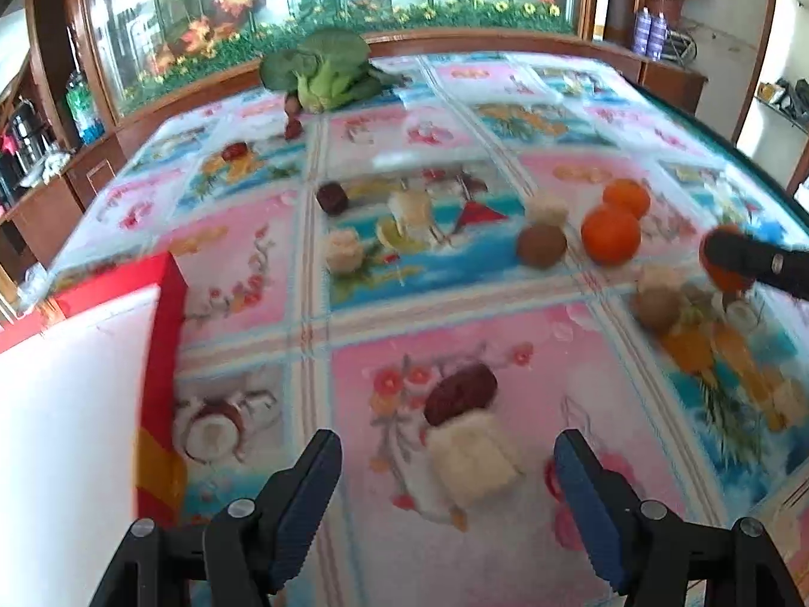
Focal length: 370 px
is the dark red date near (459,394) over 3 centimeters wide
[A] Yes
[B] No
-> B
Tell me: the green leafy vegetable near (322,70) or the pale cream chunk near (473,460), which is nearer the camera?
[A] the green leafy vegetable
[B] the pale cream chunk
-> B
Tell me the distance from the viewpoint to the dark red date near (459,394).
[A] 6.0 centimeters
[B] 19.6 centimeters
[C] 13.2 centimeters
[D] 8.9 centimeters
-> C
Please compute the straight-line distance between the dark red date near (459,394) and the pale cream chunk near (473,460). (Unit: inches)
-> 1.0 inches.
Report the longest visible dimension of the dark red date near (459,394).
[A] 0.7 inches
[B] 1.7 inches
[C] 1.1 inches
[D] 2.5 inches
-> C
